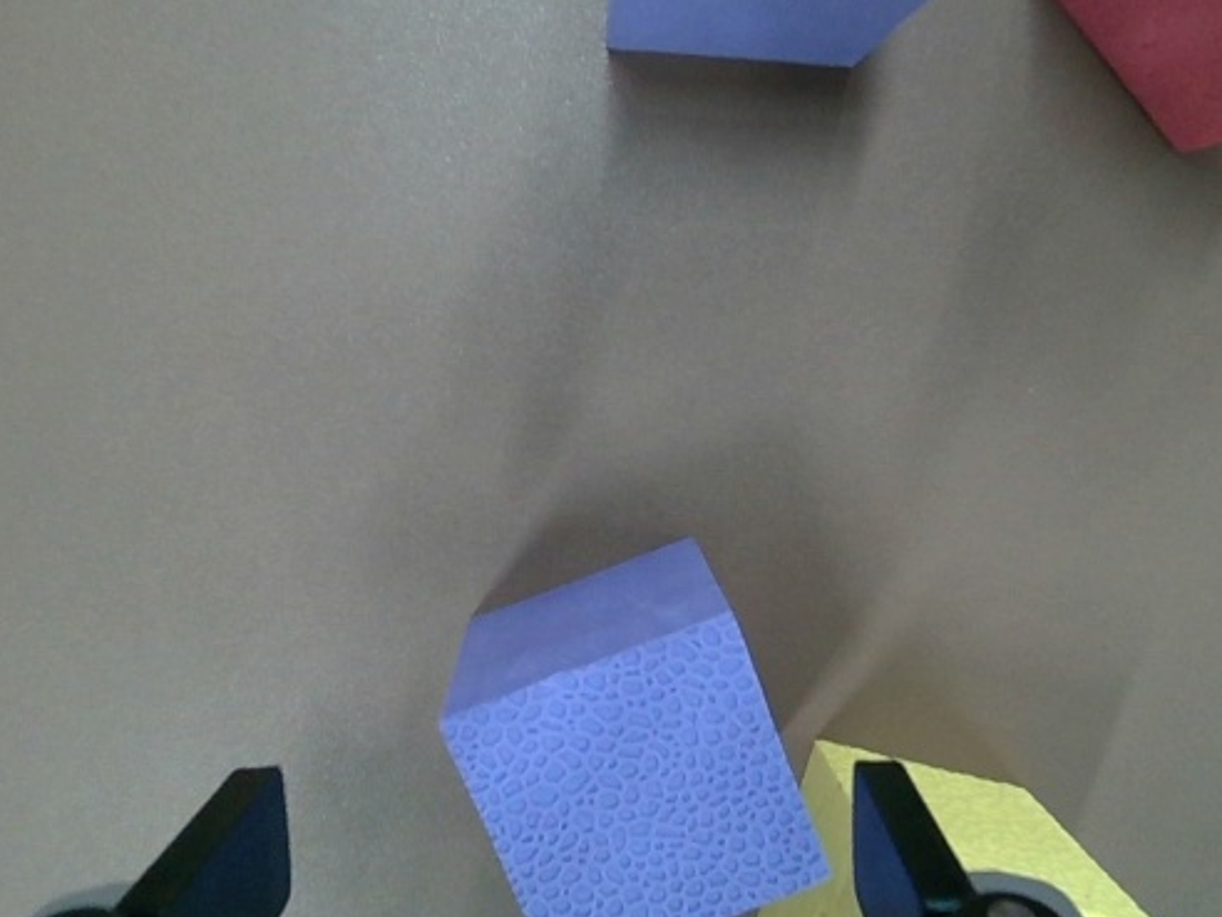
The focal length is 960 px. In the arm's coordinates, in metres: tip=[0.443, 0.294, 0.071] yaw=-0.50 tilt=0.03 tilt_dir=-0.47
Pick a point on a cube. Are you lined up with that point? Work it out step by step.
Cube: pixel (609, 734)
Where the gripper would land: (573, 731)
Error right in the picture ≈ 0.007 m
Error up in the picture ≈ -0.001 m
Picture right, in the arm's axes = (cos(yaw), sin(yaw)) = (cos(-0.50), sin(-0.50)) = (0.878, -0.479)
Picture up, in the arm's axes = (-sin(yaw), cos(yaw)) = (0.479, 0.878)
Move = error right · picture right + error up · picture up = 0.007 · (0.878, -0.479) + (-0.001) · (0.479, 0.878) = (0.006, -0.004) m
Goal = tip + move = (0.443, 0.294) + (0.006, -0.004) = (0.449, 0.290) m
Distance to move = √(0.006² + (-0.004)²) = 0.007 m
Lined up (within 0.02 m)? 0.007 < 0.02, so yes
